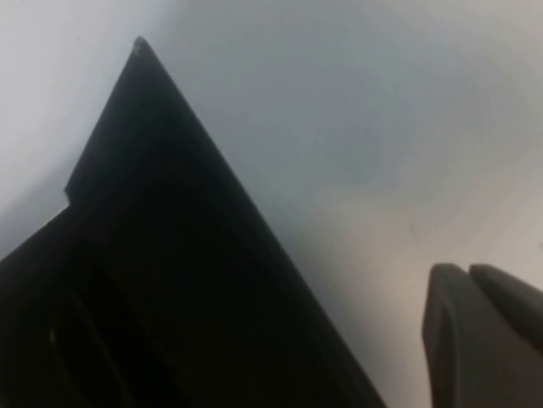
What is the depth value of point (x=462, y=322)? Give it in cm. Roughly 8.6 centimeters
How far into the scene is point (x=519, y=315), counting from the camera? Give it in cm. Roughly 8.8 centimeters
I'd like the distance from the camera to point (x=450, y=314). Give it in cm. Roughly 9.6 centimeters
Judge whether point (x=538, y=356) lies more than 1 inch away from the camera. Yes
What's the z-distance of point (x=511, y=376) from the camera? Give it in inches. Roughly 2.4 inches
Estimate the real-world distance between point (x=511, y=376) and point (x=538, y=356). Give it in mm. Roughly 11 millimeters
